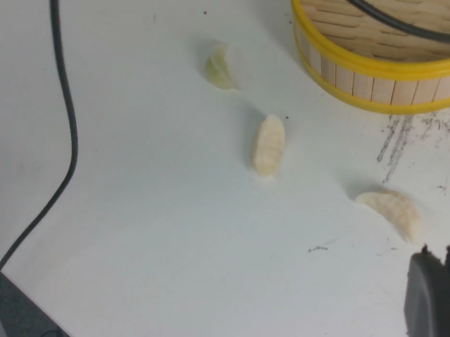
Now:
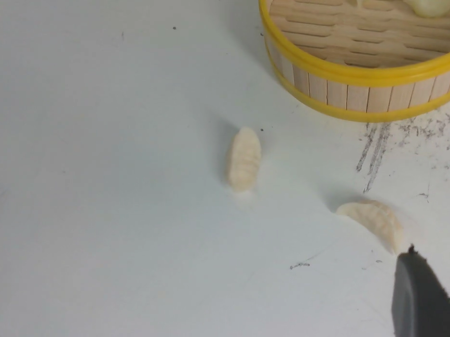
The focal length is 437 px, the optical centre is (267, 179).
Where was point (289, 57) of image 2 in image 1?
[317, 48]
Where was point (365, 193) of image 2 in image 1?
[384, 183]
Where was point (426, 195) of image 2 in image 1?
[443, 188]
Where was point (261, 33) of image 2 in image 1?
[289, 21]
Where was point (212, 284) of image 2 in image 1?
[235, 262]
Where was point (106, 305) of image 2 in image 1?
[136, 277]
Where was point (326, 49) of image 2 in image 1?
[354, 40]
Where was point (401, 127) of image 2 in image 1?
[423, 120]
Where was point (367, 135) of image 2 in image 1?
[389, 126]
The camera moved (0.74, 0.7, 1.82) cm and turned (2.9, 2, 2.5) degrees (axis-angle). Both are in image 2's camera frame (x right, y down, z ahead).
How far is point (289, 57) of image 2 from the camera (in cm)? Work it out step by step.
Same point in image 1: (317, 48)
Lens distortion: small
With the camera's turn undone = (317, 48) rotated by (-2.9, -2, -2.5) degrees = (296, 70)
Disparity in y = 70 − 57 = 13 px
Pixels from centre = 70 − 179 = -109 px
Depth = (focal length × move down − pixels from centre × move ahead) / disparity = (437 × 0.7 − (-109) × 1.82) / 13 = (305.9 − (-198.38)) / 13 = 504.28 / 13 = 38.8 cm
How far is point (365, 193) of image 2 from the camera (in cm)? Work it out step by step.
Same point in image 1: (384, 183)
Lens distortion: small
With the camera's turn undone = (384, 183) rotated by (-2.9, -2, -2.5) degrees = (368, 200)
Disparity in y = 200 − 193 = 7 px, too small to triangulate
Depth by eye ≈ 38.1 cm
